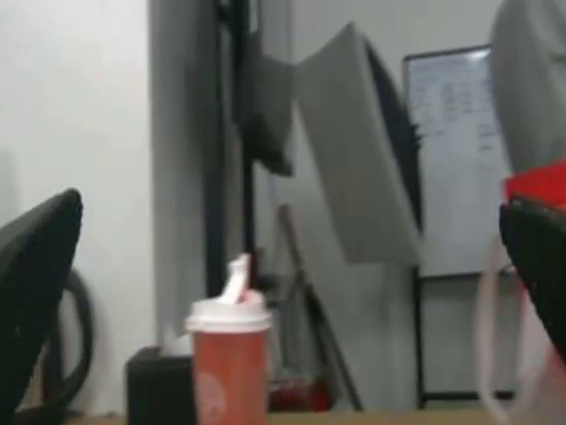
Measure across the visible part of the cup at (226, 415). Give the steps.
Physical span ≈ 6.8 cm
Opposite edges: (197, 415), (265, 415)
Apparent span = 265 − 197 = 68 px
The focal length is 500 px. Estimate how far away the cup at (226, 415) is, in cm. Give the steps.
Distance = focal length × physical span ÷ apparent span = 500 × 6.8 ÷ 68 = 50.0 cm
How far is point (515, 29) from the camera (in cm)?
113.1
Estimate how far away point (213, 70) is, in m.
1.07
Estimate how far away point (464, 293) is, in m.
2.99
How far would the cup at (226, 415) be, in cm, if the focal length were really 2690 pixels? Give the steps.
Distance = focal length × physical span ÷ apparent span = 2690 × 6.8 ÷ 68 = 269.0 cm
